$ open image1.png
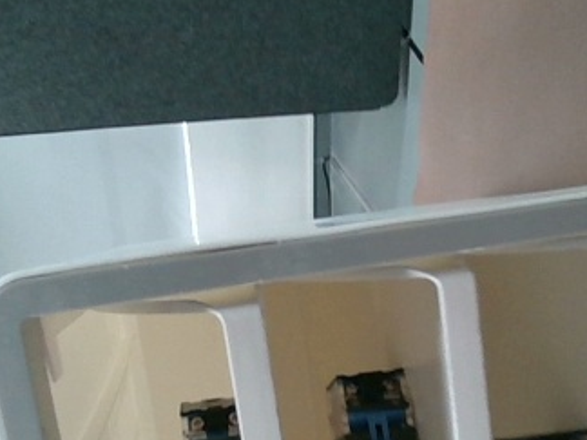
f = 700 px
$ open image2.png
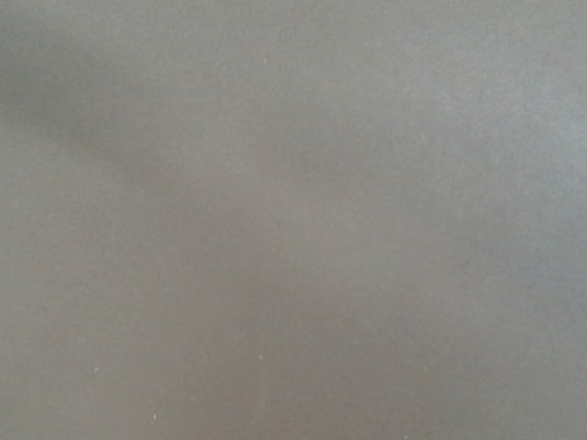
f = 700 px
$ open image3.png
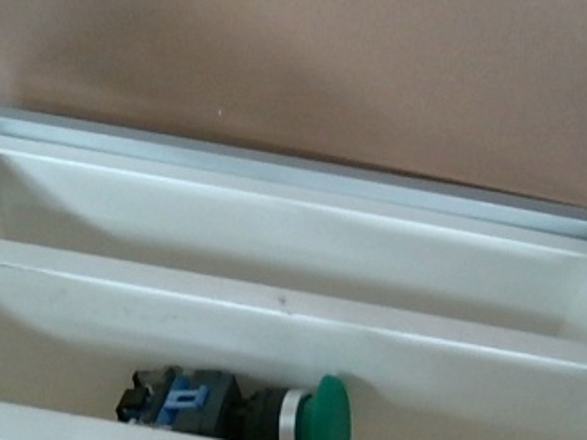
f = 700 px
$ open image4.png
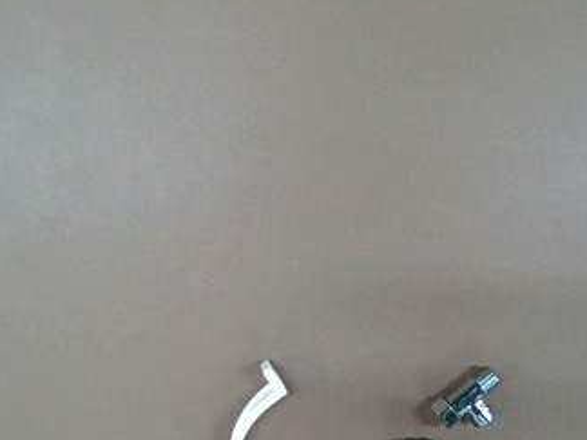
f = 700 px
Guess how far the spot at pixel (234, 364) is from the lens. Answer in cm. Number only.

56.3

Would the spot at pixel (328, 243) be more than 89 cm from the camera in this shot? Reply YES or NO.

NO

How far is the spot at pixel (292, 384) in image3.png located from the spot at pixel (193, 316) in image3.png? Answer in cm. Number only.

4.3

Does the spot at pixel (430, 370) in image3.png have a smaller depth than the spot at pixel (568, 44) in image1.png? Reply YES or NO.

YES

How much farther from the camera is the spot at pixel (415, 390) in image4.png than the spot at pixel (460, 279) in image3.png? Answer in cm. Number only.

28.5

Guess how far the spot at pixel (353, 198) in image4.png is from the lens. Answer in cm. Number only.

56.5

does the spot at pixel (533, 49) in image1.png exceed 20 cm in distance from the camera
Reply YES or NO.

YES

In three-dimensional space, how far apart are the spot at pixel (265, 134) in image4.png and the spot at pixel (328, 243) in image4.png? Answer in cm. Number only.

9.8

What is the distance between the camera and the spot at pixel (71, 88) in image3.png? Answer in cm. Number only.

29.8

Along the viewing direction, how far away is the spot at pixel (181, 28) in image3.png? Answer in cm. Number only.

27.7

